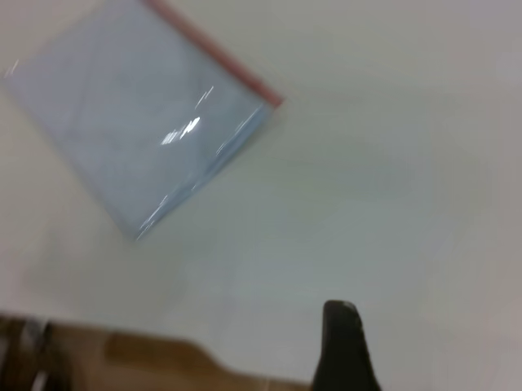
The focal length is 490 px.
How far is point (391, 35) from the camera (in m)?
0.60
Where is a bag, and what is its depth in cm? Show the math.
Location: (139, 115)
Edge pixels: (66, 159), (212, 40)
Apparent size = sqrt((212 - 66)^2 + (159 - 40)^2) = 188 px
Physical size: about 23.3 cm
Distance = focal length * physical size / apparent size = 490 * 23.3 / 188 = 60.7 cm
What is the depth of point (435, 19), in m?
0.60
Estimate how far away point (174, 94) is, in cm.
61.3
